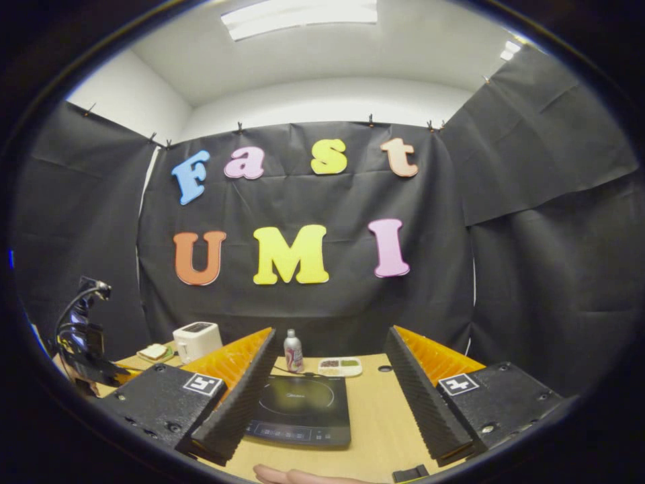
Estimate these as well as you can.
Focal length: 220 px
Q: depth from camera for pixel (471, 124)
Answer in m. A rough figure will do.
A: approximately 0.79 m
Q: Could you estimate how far pixel (340, 144) is from the camera? Answer in m. A rough figure will do.
A: approximately 1.16 m
Q: Check whether the distance from the camera to pixel (449, 156) exceeds 2 m.
A: nope
Q: Tell me if pixel (323, 157) is beyond 0.7 m from the camera.
A: yep
Q: Depth check: which is nearer the camera, pixel (268, 162) or pixel (372, 108)?
A: pixel (268, 162)
Q: How much distance separates the camera from pixel (435, 185)? Answer in m. A rough figure will do.
A: approximately 1.05 m
Q: From pixel (323, 157), how far is pixel (340, 144)? Answer in m. A rough figure will do.
A: approximately 0.15 m
Q: Can you estimate how far pixel (435, 185) is from pixel (268, 162)? Answer in m. A rough figure will do.
A: approximately 0.95 m
